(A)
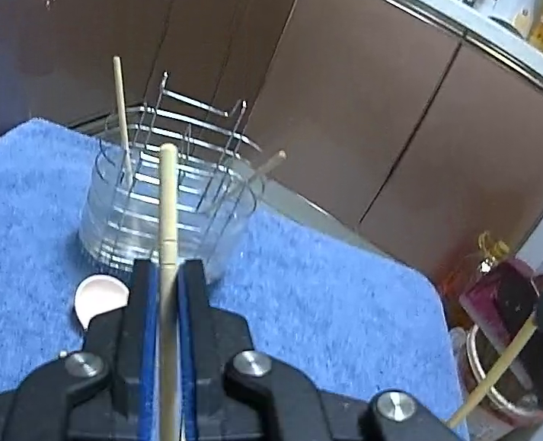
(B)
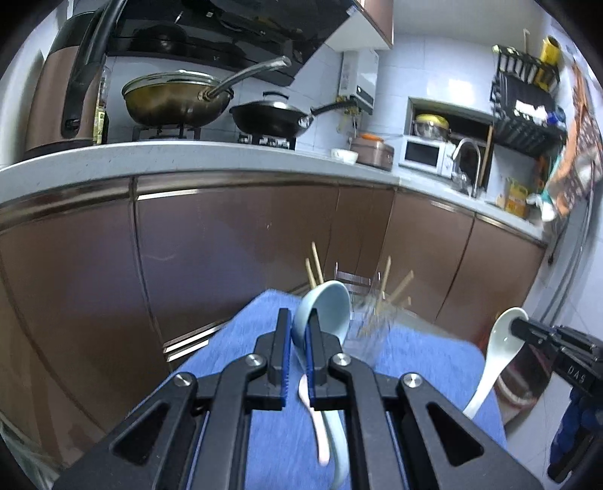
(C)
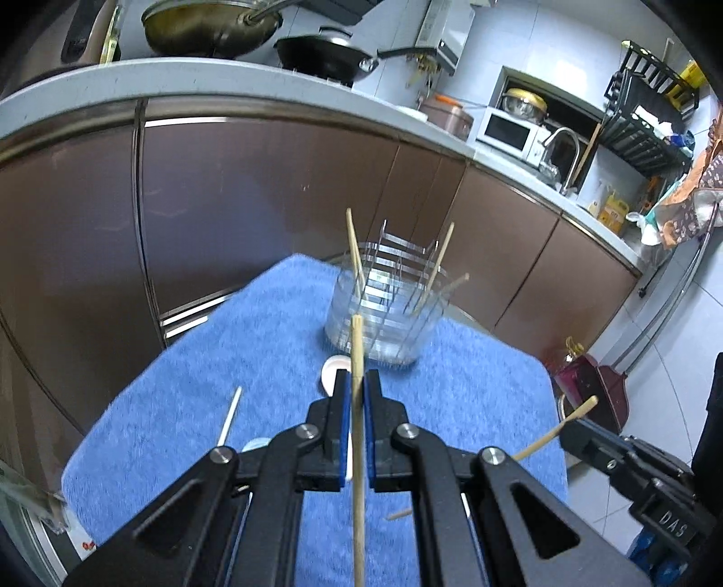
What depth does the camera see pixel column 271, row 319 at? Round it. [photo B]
0.49m
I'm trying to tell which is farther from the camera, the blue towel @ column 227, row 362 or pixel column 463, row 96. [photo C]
pixel column 463, row 96
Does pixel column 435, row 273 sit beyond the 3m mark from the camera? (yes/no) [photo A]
no
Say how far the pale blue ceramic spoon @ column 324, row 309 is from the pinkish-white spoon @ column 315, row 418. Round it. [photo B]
0.25m
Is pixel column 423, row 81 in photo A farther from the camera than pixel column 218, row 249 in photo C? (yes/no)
yes
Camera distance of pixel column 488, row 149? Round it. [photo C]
1.38m
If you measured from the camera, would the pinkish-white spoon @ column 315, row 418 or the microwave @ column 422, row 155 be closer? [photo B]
the pinkish-white spoon
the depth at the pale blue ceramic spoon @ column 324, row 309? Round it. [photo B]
0.14m
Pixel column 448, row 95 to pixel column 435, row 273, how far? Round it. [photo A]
0.53m
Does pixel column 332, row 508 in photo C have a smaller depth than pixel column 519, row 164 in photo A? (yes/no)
yes
